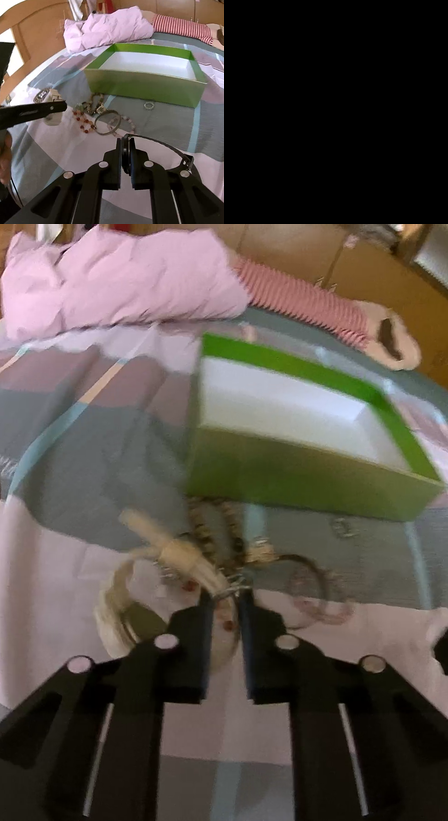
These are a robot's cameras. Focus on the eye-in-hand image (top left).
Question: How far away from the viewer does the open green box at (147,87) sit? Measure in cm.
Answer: 23.2 centimeters.

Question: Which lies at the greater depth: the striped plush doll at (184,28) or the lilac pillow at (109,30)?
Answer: The striped plush doll.

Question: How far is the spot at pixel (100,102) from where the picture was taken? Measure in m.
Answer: 0.281 meters.

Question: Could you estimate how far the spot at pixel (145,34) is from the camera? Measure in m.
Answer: 0.559 meters.

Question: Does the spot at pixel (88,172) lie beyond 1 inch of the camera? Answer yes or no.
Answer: Yes.

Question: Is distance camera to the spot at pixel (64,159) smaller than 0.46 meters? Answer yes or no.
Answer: Yes.

